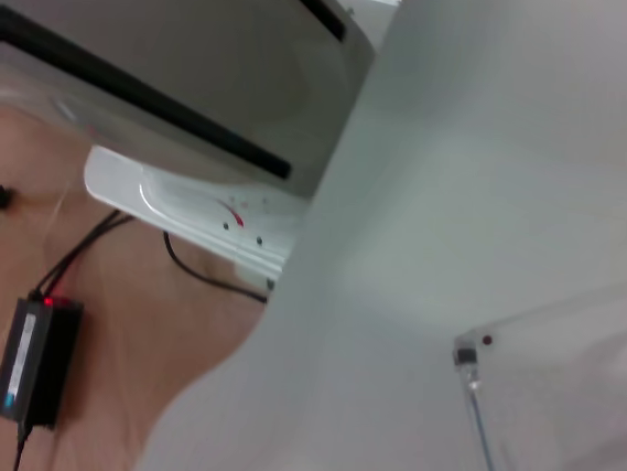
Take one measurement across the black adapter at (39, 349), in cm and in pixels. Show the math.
Actual size ~ 21.0 cm
Endpoints: (20, 425), (52, 298)
Apparent size = sqrt((52 - 20)**2 + (425 - 298)**2) = 131 px
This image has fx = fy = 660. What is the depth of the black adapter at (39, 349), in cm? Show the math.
Distance = focal length * actual size / apparent size = 660 * 21.0 / 131 = 105.8 cm
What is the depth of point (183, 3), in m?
0.452
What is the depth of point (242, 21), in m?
0.508
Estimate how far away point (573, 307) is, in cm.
22.2
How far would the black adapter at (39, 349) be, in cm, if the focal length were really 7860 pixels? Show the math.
Distance = focal length * actual size / apparent size = 7860 * 21.0 / 131 = 1260.0 cm
